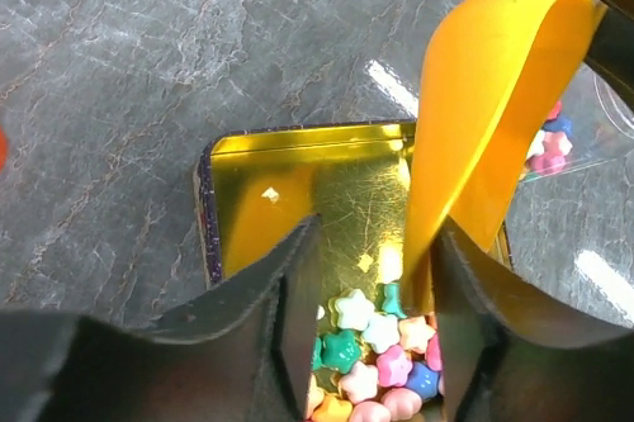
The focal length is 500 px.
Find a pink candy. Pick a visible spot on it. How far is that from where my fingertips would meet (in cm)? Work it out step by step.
Where the fingertips would meet: pixel (375, 226), depth ~ 14.9 cm
Pink candy: pixel (369, 418), depth ~ 27.5 cm
Forward = object depth - fingertip depth = 27.5 - 14.9 = 12.6 cm
Right of the fingertips ~ -0.5 cm
Down from the fingertips ~ 12.3 cm
Total distance = sqrt(forward**2 + right**2 + down**2) = sqrt(12.6**2 + (-0.5)**2 + 12.3**2) = 17.6 cm
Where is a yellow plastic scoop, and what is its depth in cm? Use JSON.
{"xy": [507, 51], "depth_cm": 14.3}
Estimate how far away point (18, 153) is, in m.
0.252
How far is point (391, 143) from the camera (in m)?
0.338
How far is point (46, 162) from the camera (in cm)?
25.6
